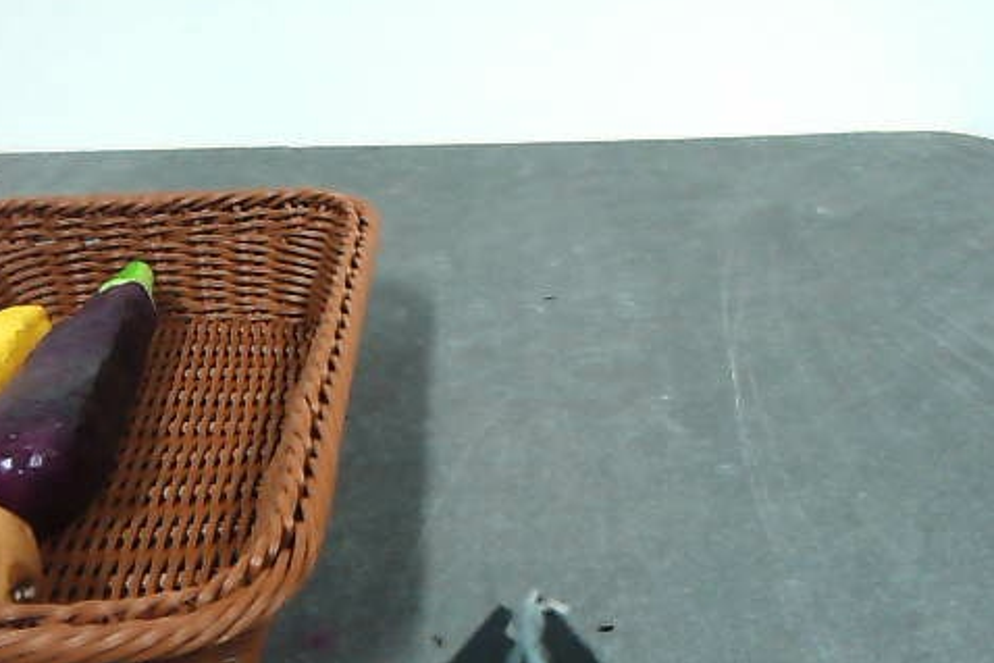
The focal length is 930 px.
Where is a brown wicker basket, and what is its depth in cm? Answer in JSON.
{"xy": [181, 551], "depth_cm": 31.4}
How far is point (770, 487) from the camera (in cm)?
35.5
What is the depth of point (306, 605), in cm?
30.2
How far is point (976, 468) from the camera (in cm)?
36.6
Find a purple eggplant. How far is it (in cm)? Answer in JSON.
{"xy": [40, 447], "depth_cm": 28.6}
